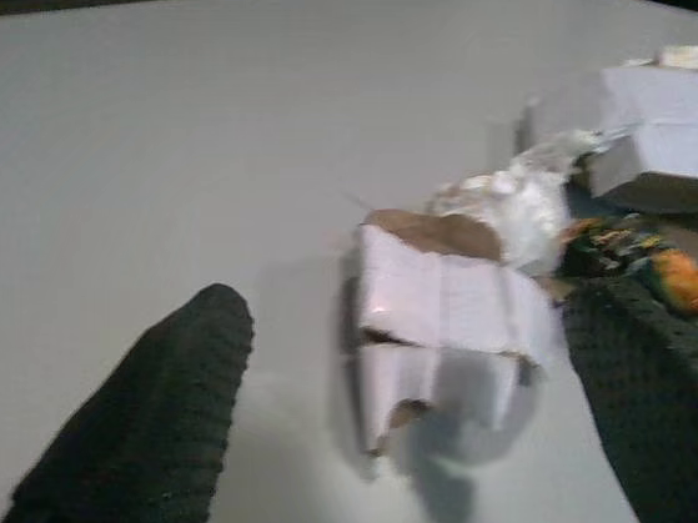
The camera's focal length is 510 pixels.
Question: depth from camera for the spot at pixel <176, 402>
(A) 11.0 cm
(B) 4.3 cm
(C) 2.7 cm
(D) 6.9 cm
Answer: D

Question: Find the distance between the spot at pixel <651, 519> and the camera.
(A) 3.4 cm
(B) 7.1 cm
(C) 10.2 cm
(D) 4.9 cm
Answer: B

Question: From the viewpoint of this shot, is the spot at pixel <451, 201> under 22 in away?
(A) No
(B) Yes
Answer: B

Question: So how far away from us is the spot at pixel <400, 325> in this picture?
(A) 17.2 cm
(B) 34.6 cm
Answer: A

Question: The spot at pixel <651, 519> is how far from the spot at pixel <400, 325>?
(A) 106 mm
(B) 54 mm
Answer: A

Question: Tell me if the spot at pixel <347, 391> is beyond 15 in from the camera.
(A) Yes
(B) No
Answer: B

